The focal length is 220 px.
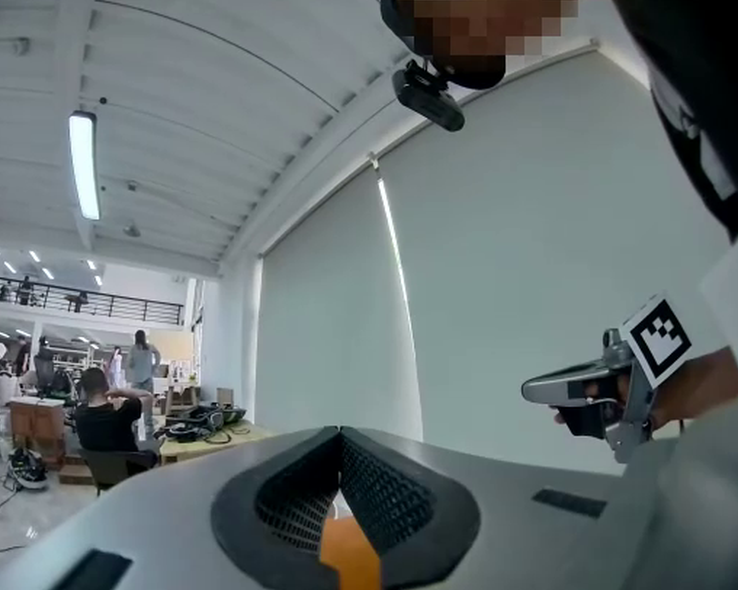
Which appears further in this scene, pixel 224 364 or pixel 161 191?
pixel 224 364

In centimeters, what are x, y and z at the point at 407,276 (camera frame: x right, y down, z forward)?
(20.7, -9.9, 119.4)

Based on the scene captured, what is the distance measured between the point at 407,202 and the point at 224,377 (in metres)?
2.632

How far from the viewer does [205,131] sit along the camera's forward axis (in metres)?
1.187

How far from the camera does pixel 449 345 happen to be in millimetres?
990

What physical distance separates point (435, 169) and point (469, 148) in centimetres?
22.3

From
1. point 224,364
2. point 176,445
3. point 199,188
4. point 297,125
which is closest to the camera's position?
point 176,445

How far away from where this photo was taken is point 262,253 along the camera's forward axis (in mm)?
2352

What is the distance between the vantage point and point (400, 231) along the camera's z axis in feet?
4.188

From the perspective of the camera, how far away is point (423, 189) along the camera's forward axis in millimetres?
1225

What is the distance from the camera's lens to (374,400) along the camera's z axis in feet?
3.878

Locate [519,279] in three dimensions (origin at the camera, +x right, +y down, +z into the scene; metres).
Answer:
(0.632, -0.074, 0.860)

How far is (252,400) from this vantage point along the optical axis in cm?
185.6

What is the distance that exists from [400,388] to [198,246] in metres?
2.980

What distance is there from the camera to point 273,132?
4.605 ft

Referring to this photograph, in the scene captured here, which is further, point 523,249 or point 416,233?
point 416,233

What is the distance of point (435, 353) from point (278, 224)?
6.035ft

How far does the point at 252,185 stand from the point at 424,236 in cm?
168.4

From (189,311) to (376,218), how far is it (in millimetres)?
4316

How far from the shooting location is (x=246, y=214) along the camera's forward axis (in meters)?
2.142

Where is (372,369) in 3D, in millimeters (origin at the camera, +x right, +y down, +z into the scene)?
(27, 430, 1224)

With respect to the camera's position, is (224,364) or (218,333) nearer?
(224,364)

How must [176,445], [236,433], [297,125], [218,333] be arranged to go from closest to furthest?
[176,445], [236,433], [297,125], [218,333]
